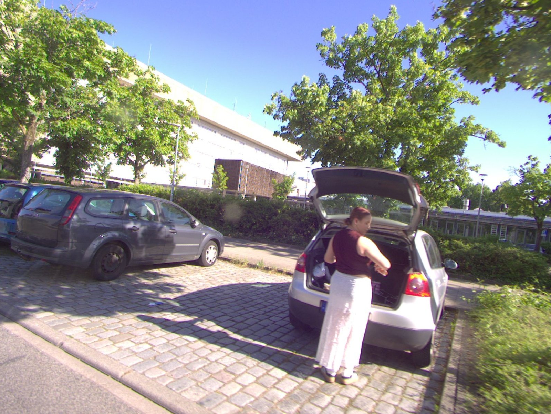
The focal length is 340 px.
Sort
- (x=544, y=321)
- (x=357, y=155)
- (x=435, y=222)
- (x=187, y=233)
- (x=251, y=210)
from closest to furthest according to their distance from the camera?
(x=544, y=321) < (x=187, y=233) < (x=357, y=155) < (x=251, y=210) < (x=435, y=222)

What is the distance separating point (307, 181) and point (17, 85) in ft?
87.6

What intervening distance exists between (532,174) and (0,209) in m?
28.7

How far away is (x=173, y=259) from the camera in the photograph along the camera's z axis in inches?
277

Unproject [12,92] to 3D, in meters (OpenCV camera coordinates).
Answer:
(-6.57, -2.74, 8.50)

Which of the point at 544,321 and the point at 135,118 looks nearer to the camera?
the point at 544,321

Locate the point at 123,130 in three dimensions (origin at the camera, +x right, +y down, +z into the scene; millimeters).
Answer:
(-8621, -4142, 19269)

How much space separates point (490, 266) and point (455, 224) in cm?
4162

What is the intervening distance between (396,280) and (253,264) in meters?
5.16

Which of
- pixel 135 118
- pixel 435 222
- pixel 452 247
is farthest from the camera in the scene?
pixel 435 222

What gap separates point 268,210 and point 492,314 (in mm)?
10041

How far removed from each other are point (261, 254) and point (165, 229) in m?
4.29

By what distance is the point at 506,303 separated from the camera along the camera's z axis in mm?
5166

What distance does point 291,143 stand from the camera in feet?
47.3

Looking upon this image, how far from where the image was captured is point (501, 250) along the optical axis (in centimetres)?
987

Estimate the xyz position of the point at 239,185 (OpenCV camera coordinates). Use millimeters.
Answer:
(-5630, -3162, 52608)

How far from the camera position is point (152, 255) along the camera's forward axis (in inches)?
256

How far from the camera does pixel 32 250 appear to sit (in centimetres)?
520

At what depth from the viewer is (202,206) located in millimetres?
15798

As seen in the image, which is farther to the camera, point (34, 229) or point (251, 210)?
point (251, 210)

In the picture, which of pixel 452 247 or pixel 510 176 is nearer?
pixel 452 247

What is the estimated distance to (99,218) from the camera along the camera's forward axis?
219 inches

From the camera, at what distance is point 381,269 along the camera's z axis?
335 centimetres
